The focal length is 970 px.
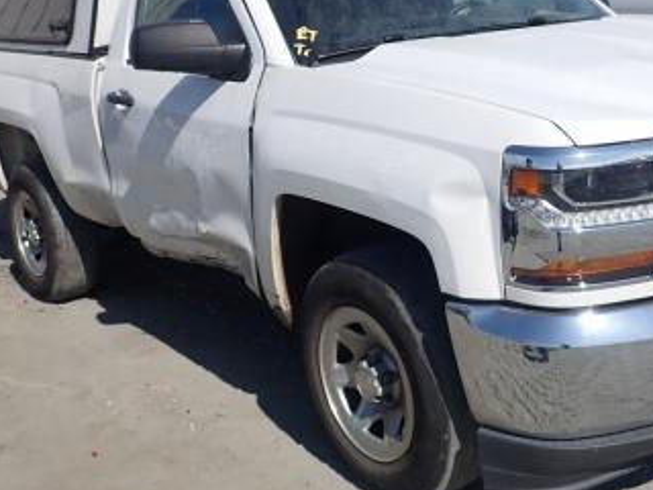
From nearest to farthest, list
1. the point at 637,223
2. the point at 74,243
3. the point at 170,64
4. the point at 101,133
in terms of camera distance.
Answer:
1. the point at 637,223
2. the point at 170,64
3. the point at 101,133
4. the point at 74,243

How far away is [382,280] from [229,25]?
1.39 m

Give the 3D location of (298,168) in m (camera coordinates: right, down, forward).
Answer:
(-0.09, -0.26, 3.27)

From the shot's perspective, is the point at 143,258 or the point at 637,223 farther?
the point at 143,258

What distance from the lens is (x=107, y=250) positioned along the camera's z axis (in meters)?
5.85

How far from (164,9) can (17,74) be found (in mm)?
1618

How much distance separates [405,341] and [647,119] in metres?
0.98

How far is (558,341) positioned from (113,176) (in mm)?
2701

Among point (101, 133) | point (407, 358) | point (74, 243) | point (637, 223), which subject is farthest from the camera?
point (74, 243)

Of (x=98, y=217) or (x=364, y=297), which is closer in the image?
(x=364, y=297)

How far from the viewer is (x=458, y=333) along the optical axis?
274 cm

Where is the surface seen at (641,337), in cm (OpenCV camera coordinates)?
(83, 25, 252)

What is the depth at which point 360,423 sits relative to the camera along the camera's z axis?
344 centimetres

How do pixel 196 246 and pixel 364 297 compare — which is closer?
pixel 364 297

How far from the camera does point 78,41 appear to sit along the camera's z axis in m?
4.95

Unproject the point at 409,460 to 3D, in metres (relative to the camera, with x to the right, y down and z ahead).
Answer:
(0.27, 0.68, 3.15)

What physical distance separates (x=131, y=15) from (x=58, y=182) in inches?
46.3

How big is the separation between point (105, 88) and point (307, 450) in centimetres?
194

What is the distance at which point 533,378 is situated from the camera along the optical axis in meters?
2.60

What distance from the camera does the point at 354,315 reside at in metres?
3.24

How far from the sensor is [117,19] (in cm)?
458

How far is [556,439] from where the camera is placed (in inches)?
105

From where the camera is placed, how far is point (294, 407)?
13.8ft
